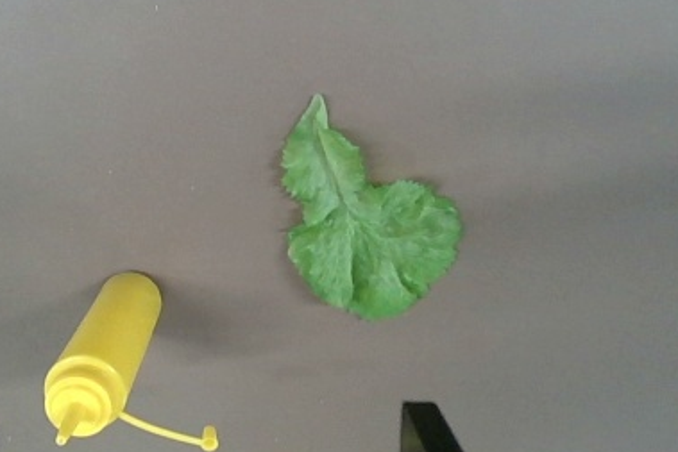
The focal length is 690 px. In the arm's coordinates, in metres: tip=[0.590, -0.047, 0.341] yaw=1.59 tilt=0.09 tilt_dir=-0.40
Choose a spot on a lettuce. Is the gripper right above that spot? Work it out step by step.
Lettuce: at (367, 231)
Spot straight below the gripper: (247, 153)
Error right in the picture ≈ 0.086 m
Error up in the picture ≈ -0.056 m
Picture right, in the arm's axes = (cos(yaw), sin(yaw)) = (cos(1.59), sin(1.59)) = (-0.019, 1.000)
Picture up, in the arm's axes = (-sin(yaw), cos(yaw)) = (-1.000, -0.019)
Move = error right × picture right + error up × picture up = 0.086 × (-0.019, 1.000) + (-0.056) × (-1.000, -0.019) = (0.054, 0.087) m
Goal = tip + move = (0.590, -0.047) + (0.054, 0.087) = (0.644, 0.040) m
Length of the move = √(0.054² + 0.087²) = 0.102 m
Lined up (within 0.02 m)? 0.102 ≥ 0.02, so no
